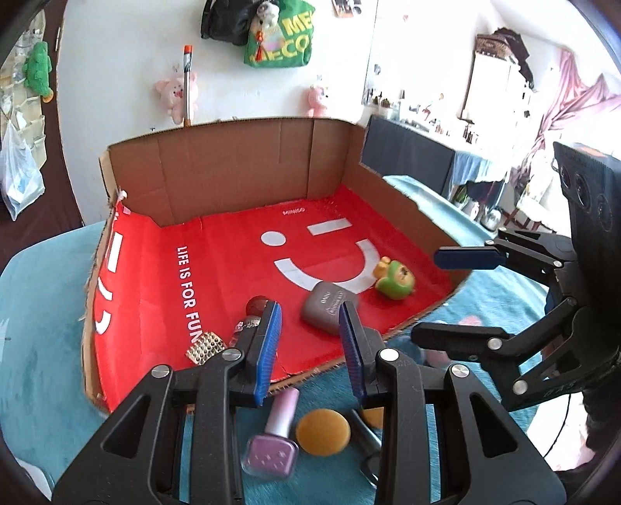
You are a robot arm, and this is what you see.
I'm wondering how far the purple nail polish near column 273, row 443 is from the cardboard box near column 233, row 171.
Roughly 12.0 inches in a straight line.
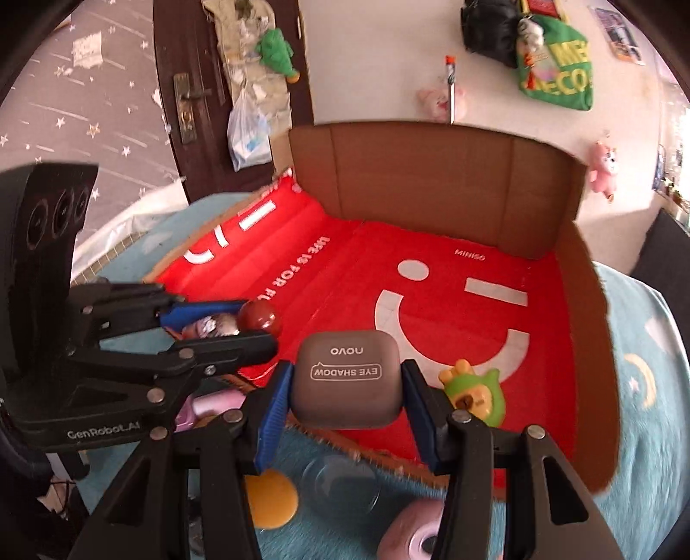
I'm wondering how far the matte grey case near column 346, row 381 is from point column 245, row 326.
Roughly 2.5 inches in a straight line.
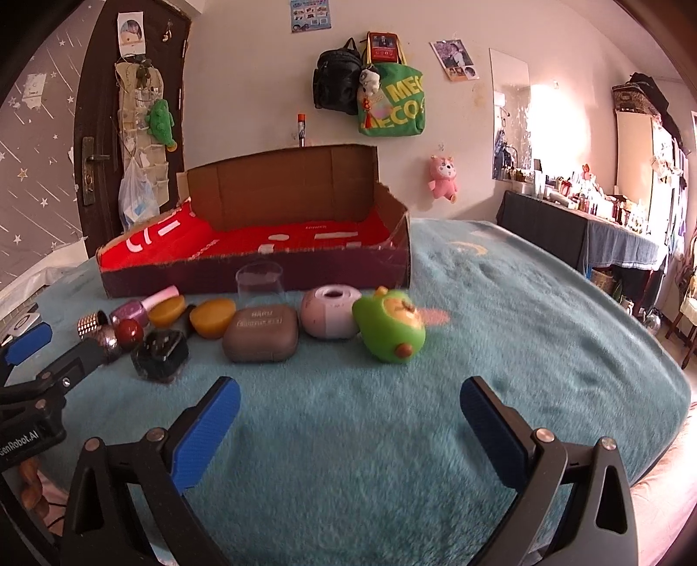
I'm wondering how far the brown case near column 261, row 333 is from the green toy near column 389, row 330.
Roughly 3.0 inches in a straight line.
